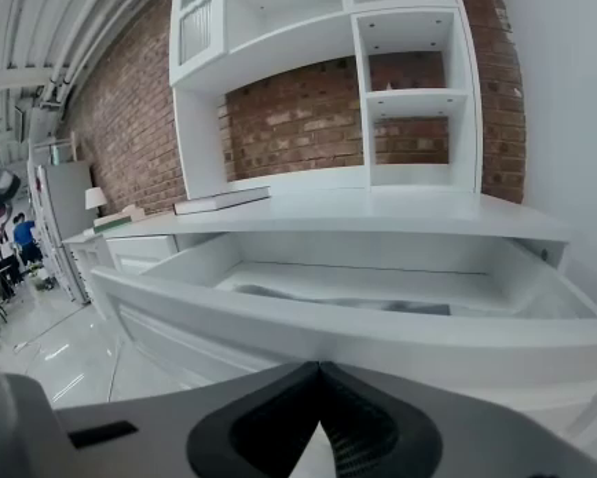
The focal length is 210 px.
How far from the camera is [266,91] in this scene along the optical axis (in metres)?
0.871

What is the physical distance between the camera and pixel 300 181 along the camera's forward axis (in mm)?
850

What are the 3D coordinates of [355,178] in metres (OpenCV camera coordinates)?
(0.209, -0.229, 0.751)

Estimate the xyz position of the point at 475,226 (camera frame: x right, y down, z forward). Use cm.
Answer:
(17.2, -1.7, 16.4)

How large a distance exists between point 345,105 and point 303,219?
2.472ft

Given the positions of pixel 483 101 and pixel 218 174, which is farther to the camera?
pixel 218 174

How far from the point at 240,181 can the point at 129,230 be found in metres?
0.587

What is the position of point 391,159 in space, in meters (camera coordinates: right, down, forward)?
(0.352, -0.318, 0.747)

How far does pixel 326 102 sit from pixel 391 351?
93.5 centimetres

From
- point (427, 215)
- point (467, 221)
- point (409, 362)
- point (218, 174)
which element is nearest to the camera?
point (409, 362)

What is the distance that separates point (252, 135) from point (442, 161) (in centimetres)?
83.4

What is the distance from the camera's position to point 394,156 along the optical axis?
0.739 m

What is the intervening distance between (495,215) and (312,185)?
0.695 m

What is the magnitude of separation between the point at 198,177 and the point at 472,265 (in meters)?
0.975

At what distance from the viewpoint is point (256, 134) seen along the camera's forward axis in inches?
37.66

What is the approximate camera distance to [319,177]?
81.0 centimetres

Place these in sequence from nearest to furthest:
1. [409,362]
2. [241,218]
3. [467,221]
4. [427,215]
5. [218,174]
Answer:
[409,362] → [467,221] → [427,215] → [241,218] → [218,174]

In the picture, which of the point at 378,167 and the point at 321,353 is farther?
the point at 378,167

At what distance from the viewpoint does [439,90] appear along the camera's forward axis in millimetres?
390

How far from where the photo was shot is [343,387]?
7.5 cm

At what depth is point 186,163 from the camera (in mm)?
799

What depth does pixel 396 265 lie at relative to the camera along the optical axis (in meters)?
0.347

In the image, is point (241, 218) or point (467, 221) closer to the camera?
point (467, 221)
